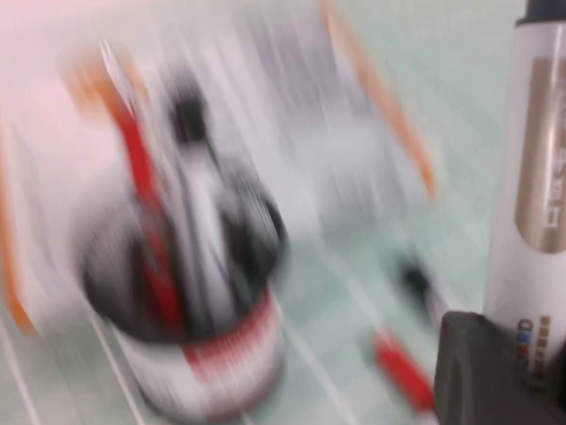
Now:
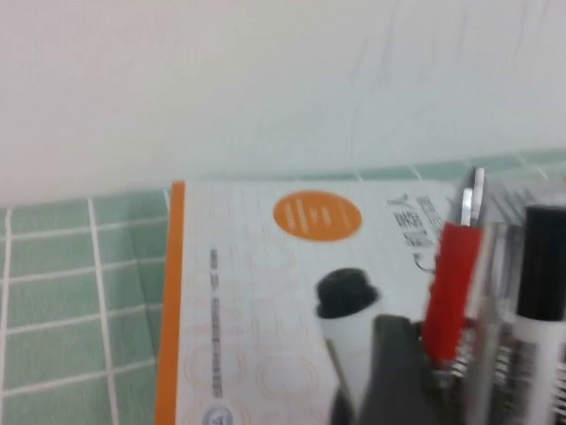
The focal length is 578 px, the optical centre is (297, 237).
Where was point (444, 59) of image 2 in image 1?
out of view
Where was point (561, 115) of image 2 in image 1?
out of view
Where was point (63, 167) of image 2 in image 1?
out of view
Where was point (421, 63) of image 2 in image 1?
out of view
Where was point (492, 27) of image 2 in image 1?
out of view
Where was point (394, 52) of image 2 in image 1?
out of view
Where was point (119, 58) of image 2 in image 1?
out of view
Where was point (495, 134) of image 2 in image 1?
out of view
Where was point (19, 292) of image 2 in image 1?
out of view
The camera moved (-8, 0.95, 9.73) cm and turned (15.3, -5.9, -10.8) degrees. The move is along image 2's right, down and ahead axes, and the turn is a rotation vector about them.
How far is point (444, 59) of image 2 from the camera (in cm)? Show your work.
Match in image 1: out of view, so can't triangulate
Estimated depth ≈ 40.2 cm
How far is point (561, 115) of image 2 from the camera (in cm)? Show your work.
Match in image 1: out of view, so can't triangulate
Estimated depth ≈ 46.9 cm
